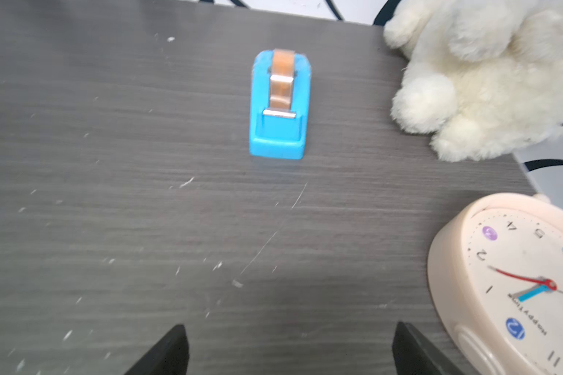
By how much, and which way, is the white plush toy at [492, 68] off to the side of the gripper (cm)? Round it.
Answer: right 16 cm
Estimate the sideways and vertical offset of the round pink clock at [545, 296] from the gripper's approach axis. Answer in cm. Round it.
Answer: right 15 cm, down 3 cm
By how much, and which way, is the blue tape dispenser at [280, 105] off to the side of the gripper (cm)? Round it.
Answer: left 2 cm
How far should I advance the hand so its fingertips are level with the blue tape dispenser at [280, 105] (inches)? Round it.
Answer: 6 in
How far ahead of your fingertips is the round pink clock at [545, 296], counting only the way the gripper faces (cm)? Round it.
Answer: 5 cm
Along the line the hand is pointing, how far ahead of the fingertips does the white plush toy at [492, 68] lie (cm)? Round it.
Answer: 16 cm
